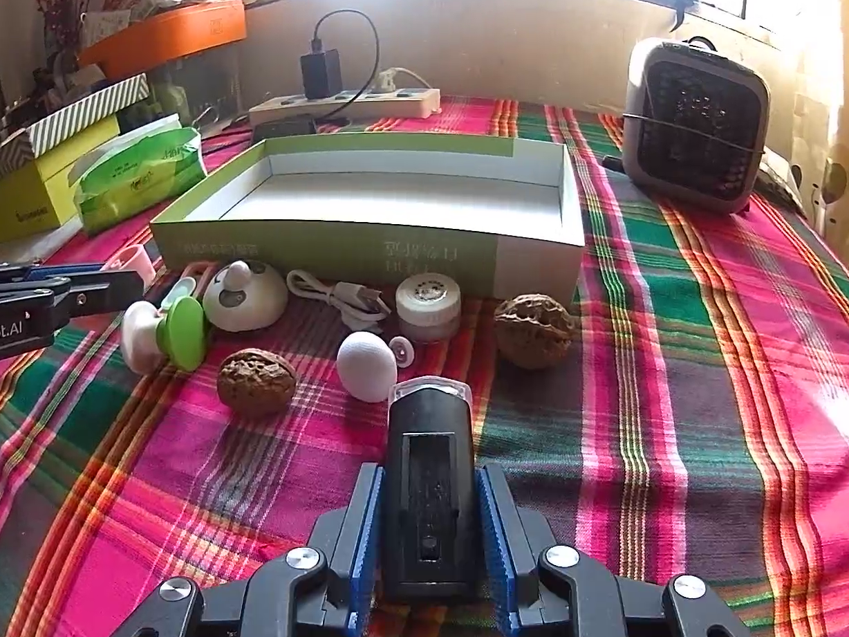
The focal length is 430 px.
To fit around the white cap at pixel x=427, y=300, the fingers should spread 1 inch.
